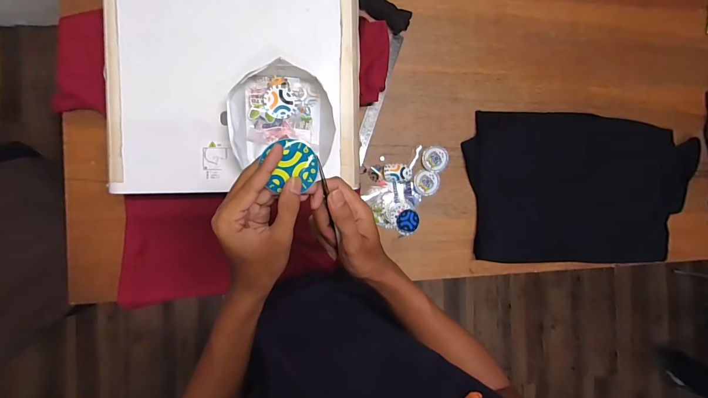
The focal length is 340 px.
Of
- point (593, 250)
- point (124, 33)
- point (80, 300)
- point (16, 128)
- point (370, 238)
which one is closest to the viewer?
point (370, 238)

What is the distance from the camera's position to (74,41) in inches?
26.81

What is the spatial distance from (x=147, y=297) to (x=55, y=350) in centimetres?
109.6

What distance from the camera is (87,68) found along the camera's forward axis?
69.6 centimetres

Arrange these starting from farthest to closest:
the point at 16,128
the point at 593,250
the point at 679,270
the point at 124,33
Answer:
the point at 679,270, the point at 16,128, the point at 593,250, the point at 124,33

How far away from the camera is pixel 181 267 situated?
2.230 feet

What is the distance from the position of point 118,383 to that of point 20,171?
3.290 ft

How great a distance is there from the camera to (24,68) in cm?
140.0

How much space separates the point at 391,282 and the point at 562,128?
0.707 metres

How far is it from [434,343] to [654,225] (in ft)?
2.568

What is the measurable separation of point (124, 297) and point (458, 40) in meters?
0.905

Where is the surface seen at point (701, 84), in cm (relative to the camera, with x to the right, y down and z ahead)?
(89.1, -29.4, 87.9)

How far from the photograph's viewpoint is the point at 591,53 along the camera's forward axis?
0.868 meters

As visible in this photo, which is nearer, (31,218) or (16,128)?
(31,218)

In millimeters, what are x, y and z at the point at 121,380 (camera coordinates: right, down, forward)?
(-960, 751, 1419)

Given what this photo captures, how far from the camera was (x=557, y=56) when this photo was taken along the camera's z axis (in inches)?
31.97

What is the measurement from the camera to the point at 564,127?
0.856 metres

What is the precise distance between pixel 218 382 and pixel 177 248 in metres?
0.383

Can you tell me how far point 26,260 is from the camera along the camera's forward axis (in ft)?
2.948

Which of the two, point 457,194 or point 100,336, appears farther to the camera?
point 100,336

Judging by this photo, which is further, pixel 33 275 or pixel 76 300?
pixel 33 275

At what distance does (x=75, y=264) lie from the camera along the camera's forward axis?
675mm

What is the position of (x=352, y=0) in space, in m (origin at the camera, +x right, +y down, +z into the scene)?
(-0.003, -0.345, 0.597)
